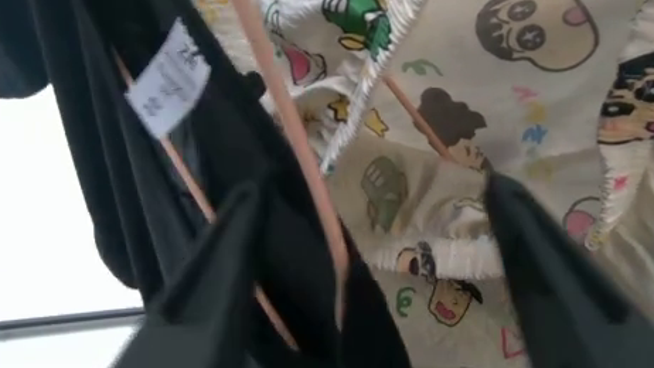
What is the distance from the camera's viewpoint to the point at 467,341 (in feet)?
0.993

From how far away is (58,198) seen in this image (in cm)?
96.8

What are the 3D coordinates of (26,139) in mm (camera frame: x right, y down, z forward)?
(-644, -95, 989)

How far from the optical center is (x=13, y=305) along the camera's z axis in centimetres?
87.6

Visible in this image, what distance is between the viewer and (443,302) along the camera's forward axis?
303 millimetres

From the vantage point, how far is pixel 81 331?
0.896 m

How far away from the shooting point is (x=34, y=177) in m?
0.968

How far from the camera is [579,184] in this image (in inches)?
8.16

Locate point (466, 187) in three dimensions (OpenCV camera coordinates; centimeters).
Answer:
(7.4, 0.2, 24.0)

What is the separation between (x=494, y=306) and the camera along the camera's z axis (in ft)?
0.912

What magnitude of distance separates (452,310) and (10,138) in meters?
1.032

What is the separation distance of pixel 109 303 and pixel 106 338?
0.226 feet

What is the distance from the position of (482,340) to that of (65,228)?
0.918m

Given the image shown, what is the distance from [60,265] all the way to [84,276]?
0.052 meters

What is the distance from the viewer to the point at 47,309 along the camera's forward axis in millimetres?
891

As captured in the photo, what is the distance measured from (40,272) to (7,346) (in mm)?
143

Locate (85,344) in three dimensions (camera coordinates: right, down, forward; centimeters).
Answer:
(-47.1, 31.4, 88.9)
